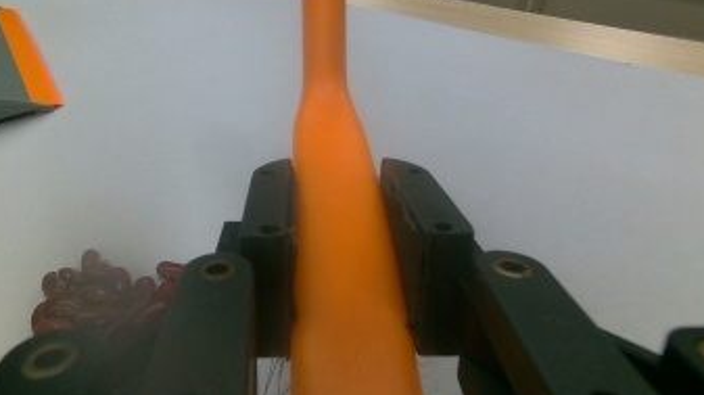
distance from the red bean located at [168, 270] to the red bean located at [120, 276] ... 1.9 centimeters
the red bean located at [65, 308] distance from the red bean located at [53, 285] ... 1.6 centimeters
